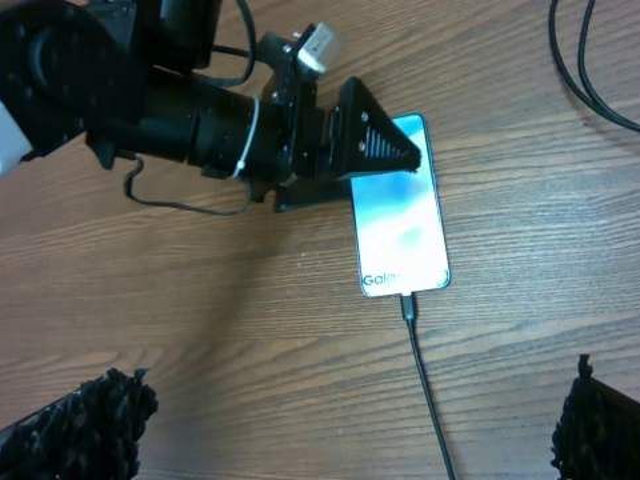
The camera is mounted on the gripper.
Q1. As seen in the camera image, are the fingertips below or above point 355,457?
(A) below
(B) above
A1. (B)

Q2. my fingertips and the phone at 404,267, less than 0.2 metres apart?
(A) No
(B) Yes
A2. (A)

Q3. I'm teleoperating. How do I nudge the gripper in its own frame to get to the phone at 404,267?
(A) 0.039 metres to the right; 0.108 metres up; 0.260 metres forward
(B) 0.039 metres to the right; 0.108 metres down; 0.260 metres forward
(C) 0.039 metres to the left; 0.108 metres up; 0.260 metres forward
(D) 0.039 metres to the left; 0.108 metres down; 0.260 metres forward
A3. (B)

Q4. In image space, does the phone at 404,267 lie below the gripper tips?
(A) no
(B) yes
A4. (A)

